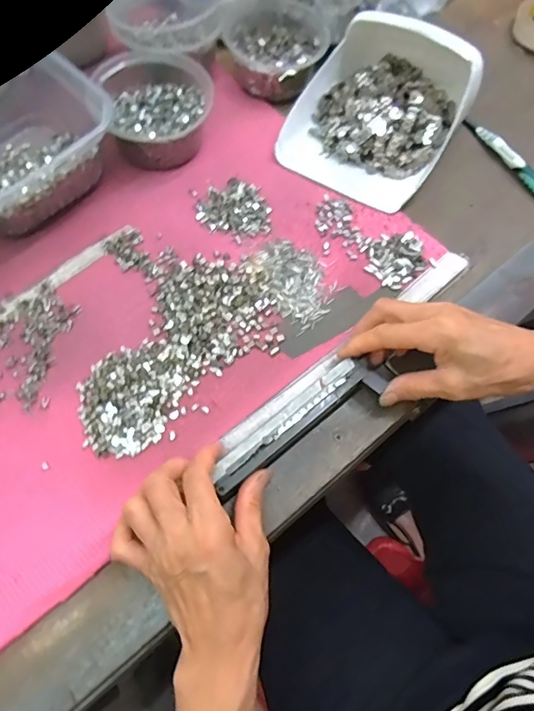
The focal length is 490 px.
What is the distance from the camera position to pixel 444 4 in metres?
0.62

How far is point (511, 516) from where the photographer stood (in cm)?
47.2

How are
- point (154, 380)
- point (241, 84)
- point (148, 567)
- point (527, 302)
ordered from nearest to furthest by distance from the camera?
point (148, 567) < point (154, 380) < point (527, 302) < point (241, 84)

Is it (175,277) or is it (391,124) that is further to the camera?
(391,124)

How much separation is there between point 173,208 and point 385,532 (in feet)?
2.67

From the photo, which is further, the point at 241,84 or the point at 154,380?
the point at 241,84

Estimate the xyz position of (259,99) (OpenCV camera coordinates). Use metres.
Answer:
(-0.008, -0.284, 0.540)

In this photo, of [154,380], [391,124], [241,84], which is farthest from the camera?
[241,84]

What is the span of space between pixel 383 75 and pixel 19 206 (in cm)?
38.7

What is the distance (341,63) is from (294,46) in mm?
66

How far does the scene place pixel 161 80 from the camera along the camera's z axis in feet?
1.64

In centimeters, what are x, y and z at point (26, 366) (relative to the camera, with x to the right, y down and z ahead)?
(-20.0, 0.9, 40.5)

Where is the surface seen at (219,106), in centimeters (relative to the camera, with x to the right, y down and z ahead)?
(-5.1, -26.9, 52.6)

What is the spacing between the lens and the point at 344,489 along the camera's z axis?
110.4 cm

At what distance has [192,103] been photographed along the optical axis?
0.48 metres

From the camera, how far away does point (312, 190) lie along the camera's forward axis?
0.49m

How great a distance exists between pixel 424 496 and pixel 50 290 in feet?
1.44

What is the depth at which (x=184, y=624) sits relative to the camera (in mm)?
313

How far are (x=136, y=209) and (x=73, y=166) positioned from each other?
66 millimetres

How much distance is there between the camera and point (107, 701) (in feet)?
2.91

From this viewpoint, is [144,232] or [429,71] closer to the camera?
[144,232]

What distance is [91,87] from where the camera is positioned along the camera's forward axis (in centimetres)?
43.5

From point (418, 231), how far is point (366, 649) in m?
0.43
